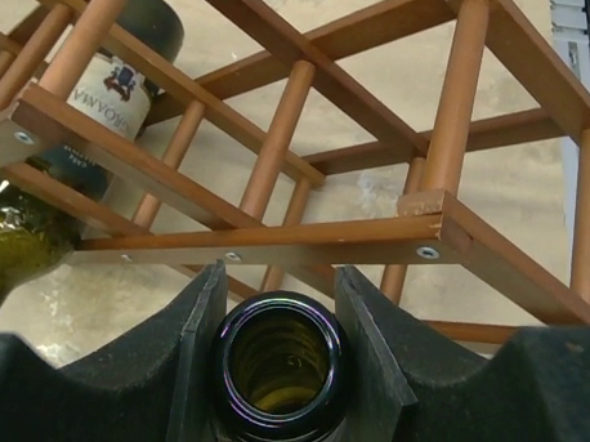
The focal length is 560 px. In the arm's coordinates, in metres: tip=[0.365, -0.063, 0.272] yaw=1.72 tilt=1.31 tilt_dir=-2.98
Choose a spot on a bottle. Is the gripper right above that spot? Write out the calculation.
Bottle: at (17, 236)
Going straight down, the gripper lands at: (297, 411)
Error right in the image: about -0.161 m
Error up in the image: about 0.082 m
Image right, in the arm's axes = (cos(yaw), sin(yaw)) = (cos(1.72), sin(1.72)) = (-0.149, 0.989)
Image up, in the arm's axes = (-sin(yaw), cos(yaw)) = (-0.989, -0.149)
Move = error right * image right + error up * image up = -0.161 * (-0.149, 0.989) + 0.082 * (-0.989, -0.149) = (-0.057, -0.171) m
Target = tip + move = (0.365, -0.063) + (-0.057, -0.171) = (0.308, -0.234) m
Distance to move = sqrt((-0.057)^2 + (-0.171)^2) = 0.180 m
Lined up (within 0.02 m)? 0.180 >= 0.02, so no
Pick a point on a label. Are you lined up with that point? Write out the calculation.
Label: at (111, 99)
Going straight down, the gripper lands at: (297, 411)
Error right in the image: about -0.118 m
Error up in the image: about 0.172 m
Image right, in the arm's axes = (cos(yaw), sin(yaw)) = (cos(1.72), sin(1.72)) = (-0.149, 0.989)
Image up, in the arm's axes = (-sin(yaw), cos(yaw)) = (-0.989, -0.149)
Move = error right * image right + error up * image up = -0.118 * (-0.149, 0.989) + 0.172 * (-0.989, -0.149) = (-0.153, -0.142) m
Target = tip + move = (0.365, -0.063) + (-0.153, -0.142) = (0.212, -0.205) m
Distance to move = sqrt((-0.153)^2 + (-0.142)^2) = 0.209 m
Lined up (within 0.02 m)? 0.209 >= 0.02, so no
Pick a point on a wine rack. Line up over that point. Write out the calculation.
Wine rack: at (13, 120)
Going straight down, the gripper lands at: (297, 411)
Error right in the image: about -0.098 m
Error up in the image: about 0.067 m
Image right, in the arm's axes = (cos(yaw), sin(yaw)) = (cos(1.72), sin(1.72)) = (-0.149, 0.989)
Image up, in the arm's axes = (-sin(yaw), cos(yaw)) = (-0.989, -0.149)
Move = error right * image right + error up * image up = -0.098 * (-0.149, 0.989) + 0.067 * (-0.989, -0.149) = (-0.052, -0.107) m
Target = tip + move = (0.365, -0.063) + (-0.052, -0.107) = (0.313, -0.170) m
Distance to move = sqrt((-0.052)^2 + (-0.107)^2) = 0.119 m
Lined up before the move (within 0.02 m)? 0.119 >= 0.02, so no
